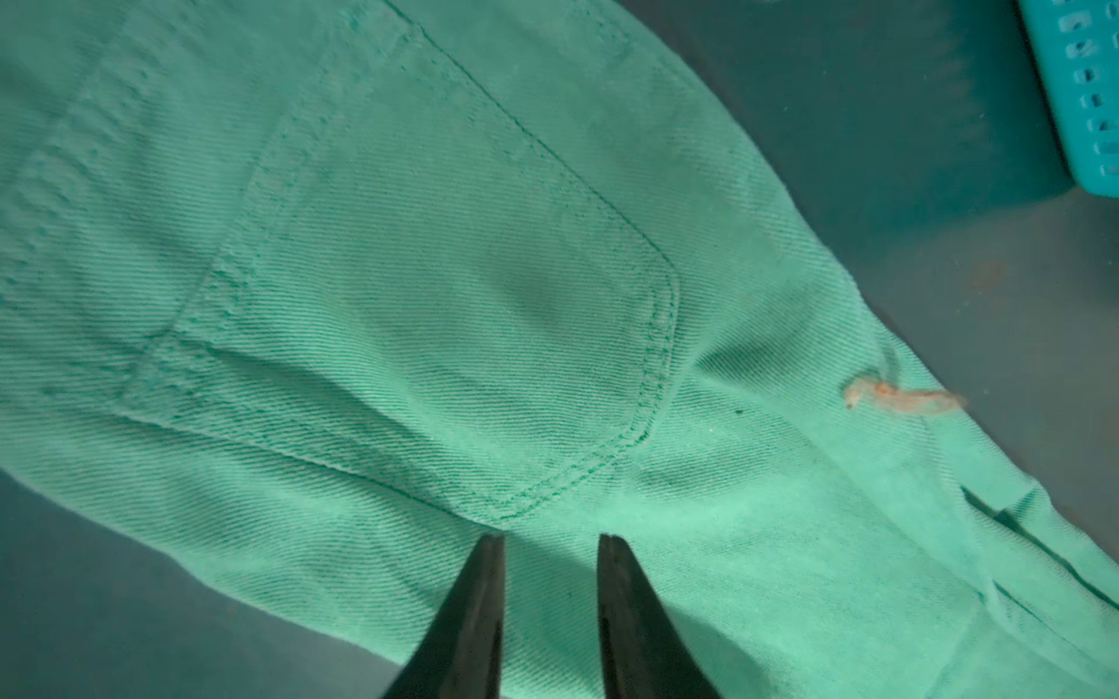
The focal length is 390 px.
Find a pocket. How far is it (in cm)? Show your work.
Position in the image: (421, 333)
Endpoints: (245, 204), (643, 437)
Size in the image = √((643 - 245)² + (437 - 204)²) = 461 px
Real size ≈ 14.3 cm
Depth = focal length · real size / size in the image = 390 · 14.3 / 461 = 12.1 cm
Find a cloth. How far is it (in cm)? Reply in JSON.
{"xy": [421, 285], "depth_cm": 12.5}
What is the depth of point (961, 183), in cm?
16.4
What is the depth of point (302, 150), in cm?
11.2
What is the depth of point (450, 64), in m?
0.12
